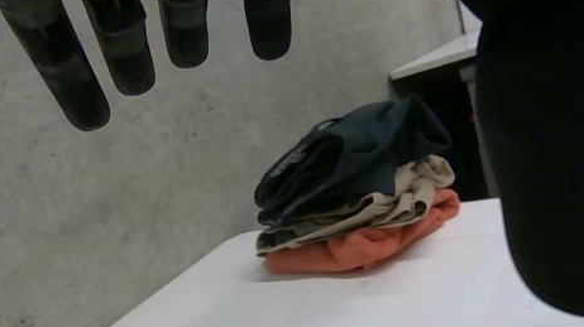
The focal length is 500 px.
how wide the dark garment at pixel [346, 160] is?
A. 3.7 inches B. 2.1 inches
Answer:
A
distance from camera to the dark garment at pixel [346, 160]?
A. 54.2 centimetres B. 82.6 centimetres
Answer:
A
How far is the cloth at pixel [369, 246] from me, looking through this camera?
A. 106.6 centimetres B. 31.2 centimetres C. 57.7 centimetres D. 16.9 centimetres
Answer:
C
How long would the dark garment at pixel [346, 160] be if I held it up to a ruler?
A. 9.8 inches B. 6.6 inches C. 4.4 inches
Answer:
A
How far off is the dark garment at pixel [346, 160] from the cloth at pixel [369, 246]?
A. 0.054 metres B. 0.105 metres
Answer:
B
